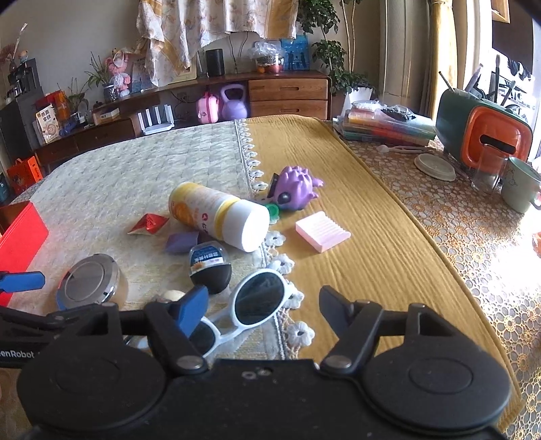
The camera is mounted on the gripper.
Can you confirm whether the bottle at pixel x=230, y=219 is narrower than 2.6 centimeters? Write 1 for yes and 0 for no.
0

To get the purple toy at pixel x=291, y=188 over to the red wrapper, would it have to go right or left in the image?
Left.

